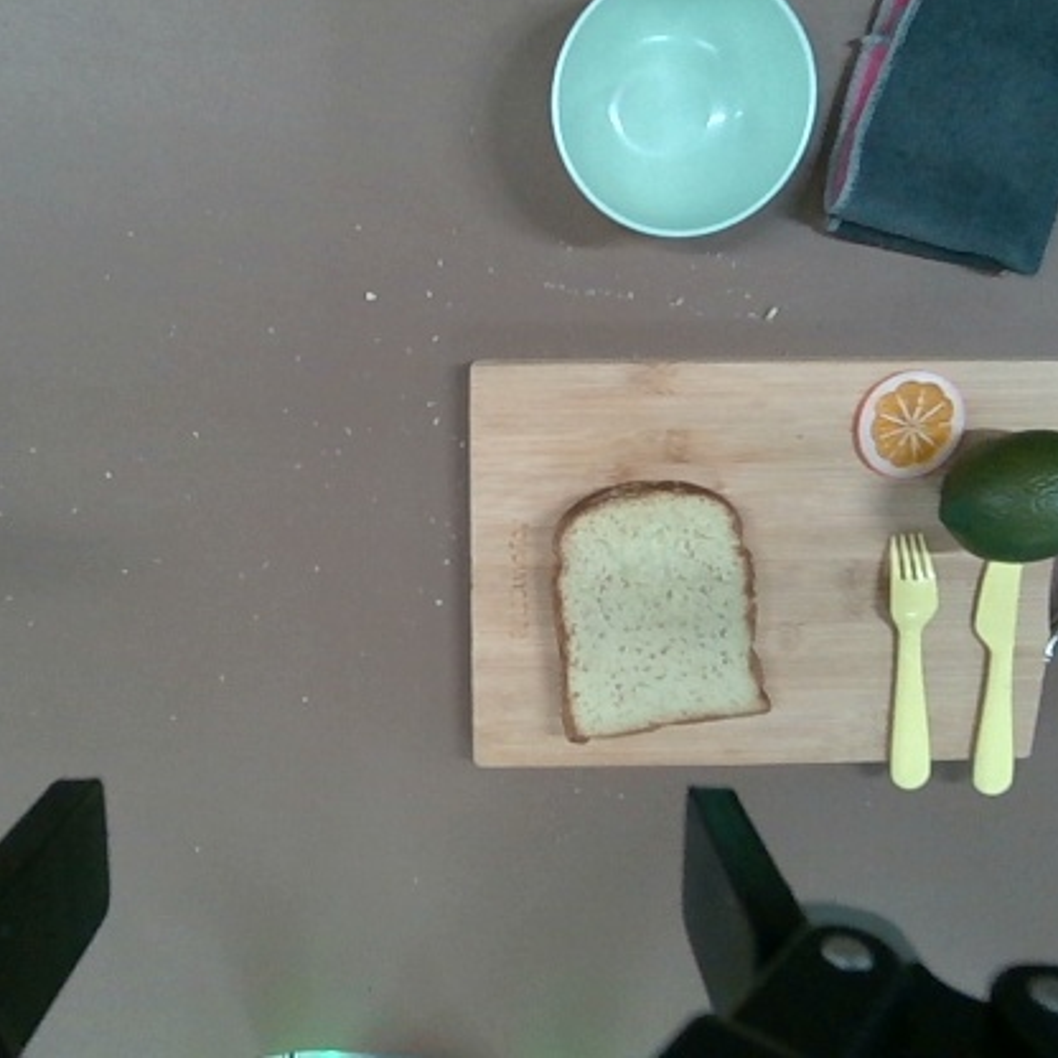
[INFO] the orange slice breadth: 2.2 inches.
[INFO] camera-to-wooden cutting board distance: 20.6 inches.
